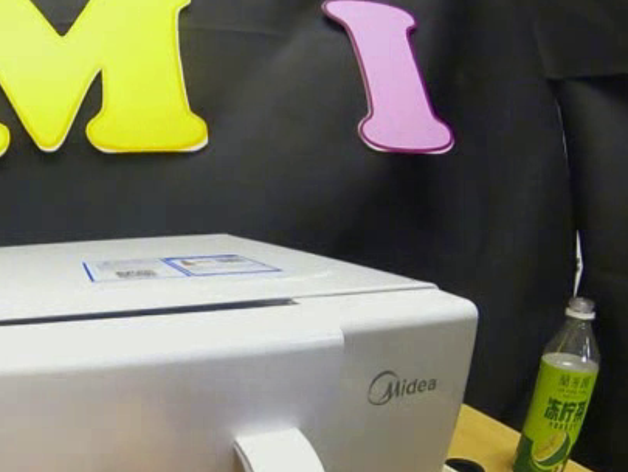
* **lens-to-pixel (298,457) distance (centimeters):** 12.3
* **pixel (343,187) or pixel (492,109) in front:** pixel (343,187)
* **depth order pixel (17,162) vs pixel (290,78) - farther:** pixel (290,78)
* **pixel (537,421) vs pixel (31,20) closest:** pixel (537,421)
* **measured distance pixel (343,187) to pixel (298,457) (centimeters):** 54.0
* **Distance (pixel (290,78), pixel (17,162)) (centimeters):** 35.9
